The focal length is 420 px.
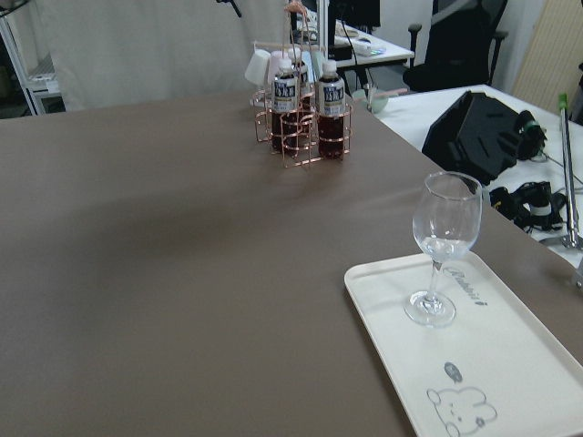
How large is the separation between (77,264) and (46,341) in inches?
6.58

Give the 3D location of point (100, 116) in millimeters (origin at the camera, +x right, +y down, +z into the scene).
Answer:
(-609, -321, 1336)

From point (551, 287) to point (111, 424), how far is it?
0.612 meters

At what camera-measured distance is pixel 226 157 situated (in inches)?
40.95

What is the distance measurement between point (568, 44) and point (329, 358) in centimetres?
263.2

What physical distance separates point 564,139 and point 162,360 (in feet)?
3.698

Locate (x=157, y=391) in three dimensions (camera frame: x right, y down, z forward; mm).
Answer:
(-161, 208, 501)

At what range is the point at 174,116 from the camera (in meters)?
1.295

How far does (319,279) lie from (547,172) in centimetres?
80.0

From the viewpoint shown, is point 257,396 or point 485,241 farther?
point 485,241

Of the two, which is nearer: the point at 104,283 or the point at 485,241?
the point at 104,283

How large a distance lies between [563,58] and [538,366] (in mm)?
2513

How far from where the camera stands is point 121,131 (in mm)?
1214

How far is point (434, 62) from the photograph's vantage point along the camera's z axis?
3145 millimetres

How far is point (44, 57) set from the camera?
2.169 metres

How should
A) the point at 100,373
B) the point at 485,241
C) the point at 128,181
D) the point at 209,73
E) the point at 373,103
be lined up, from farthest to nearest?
the point at 209,73 → the point at 373,103 → the point at 128,181 → the point at 485,241 → the point at 100,373

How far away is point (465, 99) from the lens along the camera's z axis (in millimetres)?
1071

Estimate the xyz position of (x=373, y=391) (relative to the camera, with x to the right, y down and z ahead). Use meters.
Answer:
(0.093, 0.202, 0.490)

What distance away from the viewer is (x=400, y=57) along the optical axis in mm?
2225

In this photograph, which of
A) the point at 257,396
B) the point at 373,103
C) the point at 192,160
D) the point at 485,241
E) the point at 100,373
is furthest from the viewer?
the point at 373,103

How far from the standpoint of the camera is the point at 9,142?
1.186m

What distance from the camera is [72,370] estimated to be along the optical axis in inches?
20.98

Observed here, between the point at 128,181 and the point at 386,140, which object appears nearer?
the point at 128,181
